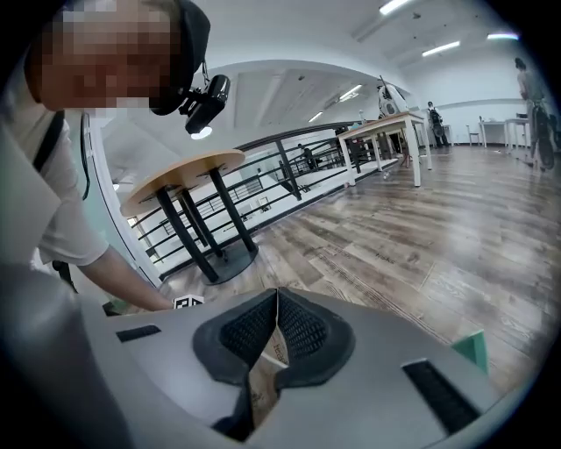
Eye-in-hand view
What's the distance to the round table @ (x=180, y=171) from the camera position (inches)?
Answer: about 21.1 in
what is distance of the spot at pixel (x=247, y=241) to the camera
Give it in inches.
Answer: about 44.2 in
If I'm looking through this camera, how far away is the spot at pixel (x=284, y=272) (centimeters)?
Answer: about 74.5 cm
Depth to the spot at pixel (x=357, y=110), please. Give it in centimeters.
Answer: about 479.0 cm
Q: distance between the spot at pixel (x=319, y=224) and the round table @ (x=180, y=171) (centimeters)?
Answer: about 104.9 cm
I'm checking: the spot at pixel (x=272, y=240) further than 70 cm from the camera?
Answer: yep
